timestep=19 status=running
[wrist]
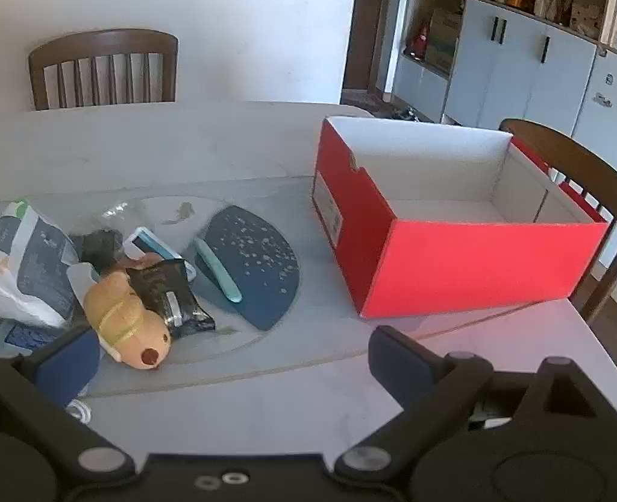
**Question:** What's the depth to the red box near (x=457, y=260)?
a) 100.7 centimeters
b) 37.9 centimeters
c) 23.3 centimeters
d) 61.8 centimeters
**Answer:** b) 37.9 centimeters

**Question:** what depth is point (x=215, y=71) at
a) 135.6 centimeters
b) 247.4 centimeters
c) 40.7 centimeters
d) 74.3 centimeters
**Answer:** a) 135.6 centimeters

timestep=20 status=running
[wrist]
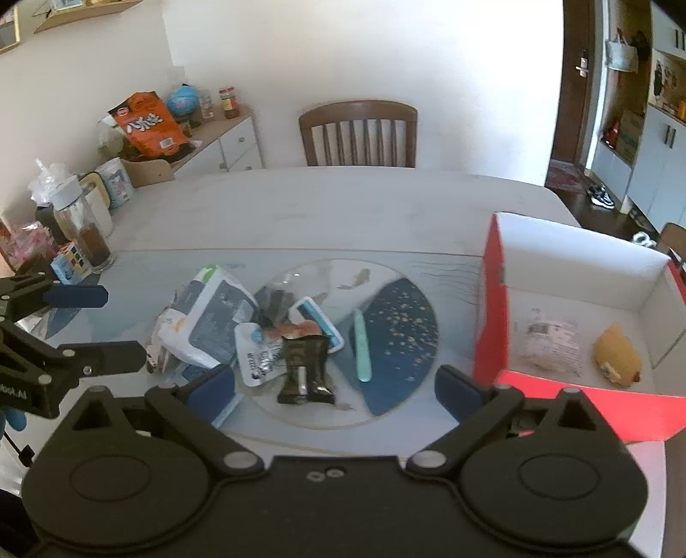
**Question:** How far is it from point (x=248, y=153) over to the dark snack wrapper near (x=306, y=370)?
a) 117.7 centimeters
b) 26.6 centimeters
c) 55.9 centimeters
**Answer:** a) 117.7 centimeters

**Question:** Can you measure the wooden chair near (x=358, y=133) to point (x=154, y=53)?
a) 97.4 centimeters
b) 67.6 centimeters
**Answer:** a) 97.4 centimeters

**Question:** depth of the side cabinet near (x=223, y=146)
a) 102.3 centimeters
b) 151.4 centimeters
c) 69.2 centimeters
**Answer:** a) 102.3 centimeters

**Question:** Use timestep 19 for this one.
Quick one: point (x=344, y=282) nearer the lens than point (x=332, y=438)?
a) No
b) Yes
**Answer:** a) No

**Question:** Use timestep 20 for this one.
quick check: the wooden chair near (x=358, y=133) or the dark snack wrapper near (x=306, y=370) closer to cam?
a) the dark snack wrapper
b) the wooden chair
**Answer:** a) the dark snack wrapper

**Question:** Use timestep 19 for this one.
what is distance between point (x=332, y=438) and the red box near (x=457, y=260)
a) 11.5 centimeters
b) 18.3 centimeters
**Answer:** b) 18.3 centimeters

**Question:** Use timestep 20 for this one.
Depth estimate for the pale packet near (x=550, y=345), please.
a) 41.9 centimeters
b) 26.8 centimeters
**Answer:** b) 26.8 centimeters

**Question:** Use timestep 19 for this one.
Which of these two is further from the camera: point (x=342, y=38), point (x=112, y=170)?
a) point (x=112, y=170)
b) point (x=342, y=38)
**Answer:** b) point (x=342, y=38)

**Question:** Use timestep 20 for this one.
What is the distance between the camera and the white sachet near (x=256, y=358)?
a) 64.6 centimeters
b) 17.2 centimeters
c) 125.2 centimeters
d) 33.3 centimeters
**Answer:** d) 33.3 centimeters

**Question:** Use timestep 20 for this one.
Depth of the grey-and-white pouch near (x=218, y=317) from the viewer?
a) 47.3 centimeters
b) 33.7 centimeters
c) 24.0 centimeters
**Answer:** b) 33.7 centimeters

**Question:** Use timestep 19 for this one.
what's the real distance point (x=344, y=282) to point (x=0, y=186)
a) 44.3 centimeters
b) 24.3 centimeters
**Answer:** a) 44.3 centimeters

